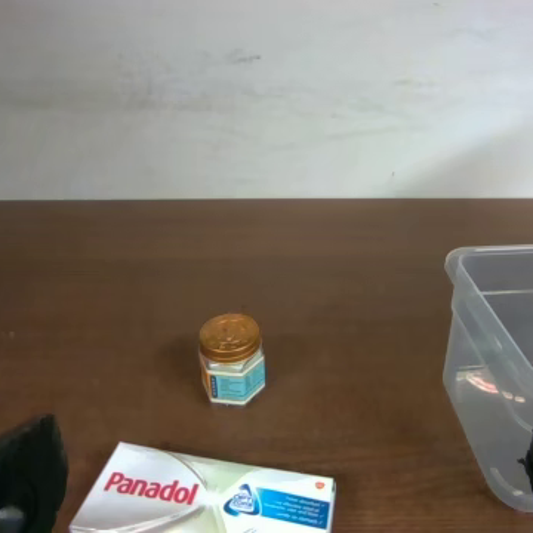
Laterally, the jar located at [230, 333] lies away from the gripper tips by 46mm to the left.
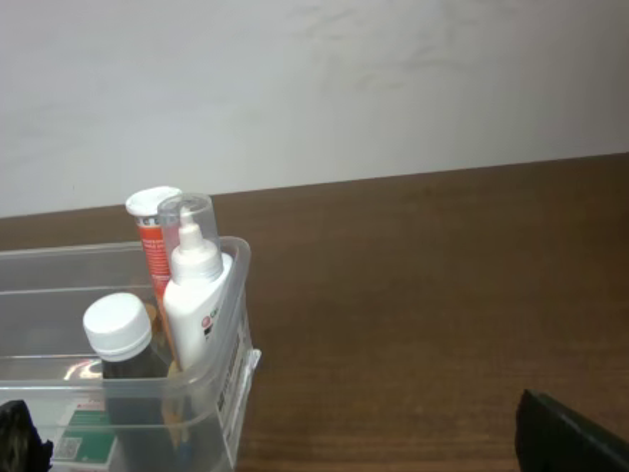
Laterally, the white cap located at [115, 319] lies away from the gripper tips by 68mm to the left.
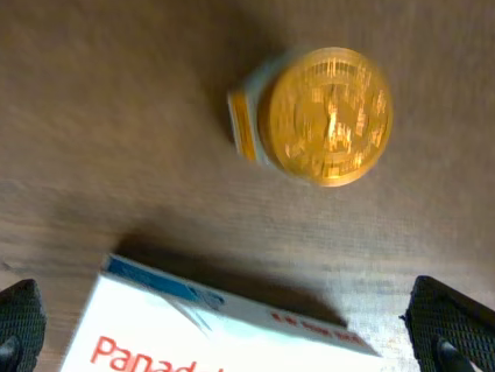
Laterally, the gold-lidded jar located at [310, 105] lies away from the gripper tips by 24mm to the right.
